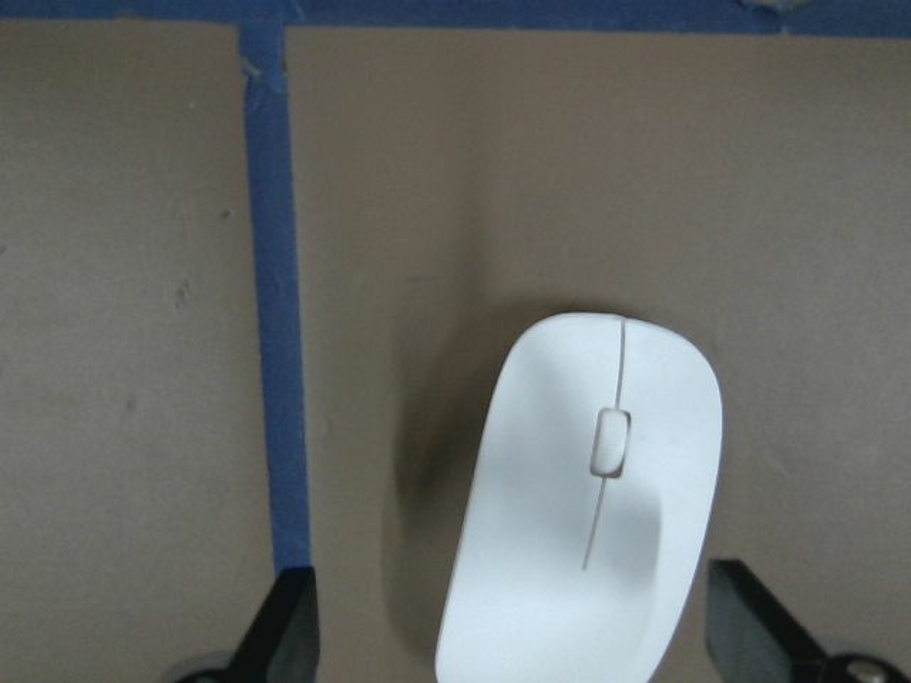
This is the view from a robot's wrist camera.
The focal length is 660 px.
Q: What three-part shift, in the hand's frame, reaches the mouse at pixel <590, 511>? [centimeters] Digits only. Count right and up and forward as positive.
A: 1.9, 1.8, -0.1
